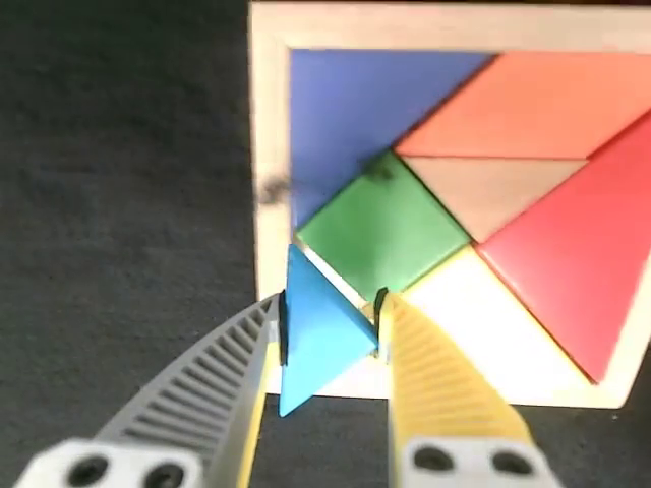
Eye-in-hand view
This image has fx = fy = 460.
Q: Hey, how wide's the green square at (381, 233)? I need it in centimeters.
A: Roughly 3.5 cm.
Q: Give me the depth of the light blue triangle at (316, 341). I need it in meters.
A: Roughly 0.117 m.
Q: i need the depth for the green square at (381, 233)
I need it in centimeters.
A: Roughly 13.0 cm.
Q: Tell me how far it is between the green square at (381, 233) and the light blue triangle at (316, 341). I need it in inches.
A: Roughly 1.4 in.
